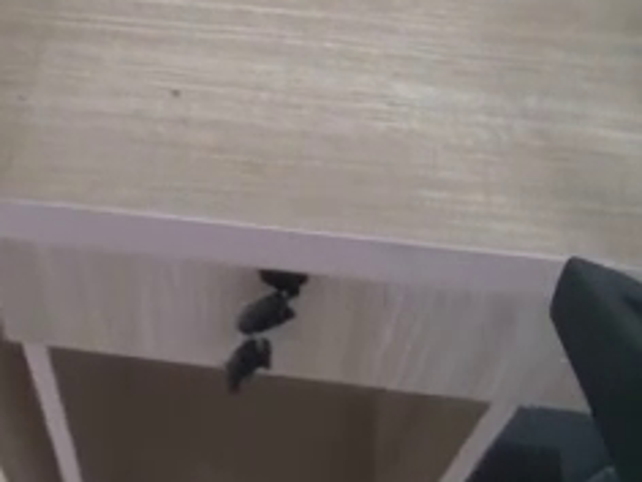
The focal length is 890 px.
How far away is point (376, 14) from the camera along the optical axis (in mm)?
443

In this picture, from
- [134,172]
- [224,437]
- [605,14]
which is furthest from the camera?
[224,437]

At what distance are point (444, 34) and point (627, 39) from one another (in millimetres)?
79

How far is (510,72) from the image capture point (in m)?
0.430

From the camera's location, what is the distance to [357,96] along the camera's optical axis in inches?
16.13

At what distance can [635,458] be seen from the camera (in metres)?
0.118

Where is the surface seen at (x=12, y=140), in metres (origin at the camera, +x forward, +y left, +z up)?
(0.371, 0.129, 0.043)

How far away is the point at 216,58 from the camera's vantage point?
41.4 centimetres

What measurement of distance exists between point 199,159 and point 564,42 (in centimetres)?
17.6

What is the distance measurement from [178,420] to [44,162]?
0.594m

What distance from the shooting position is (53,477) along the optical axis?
2.374 feet

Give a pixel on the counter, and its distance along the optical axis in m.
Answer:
(344, 47), 0.428 m

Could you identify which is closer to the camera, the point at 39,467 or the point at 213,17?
the point at 213,17

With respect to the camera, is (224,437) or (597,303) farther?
(224,437)

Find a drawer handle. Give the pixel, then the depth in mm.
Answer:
(257, 333), 400 mm

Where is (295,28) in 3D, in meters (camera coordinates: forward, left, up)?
(0.432, 0.015, 0.095)

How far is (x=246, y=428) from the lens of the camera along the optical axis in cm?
92.7

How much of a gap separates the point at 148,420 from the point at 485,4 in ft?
1.945

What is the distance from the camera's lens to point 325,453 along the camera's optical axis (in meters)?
0.925
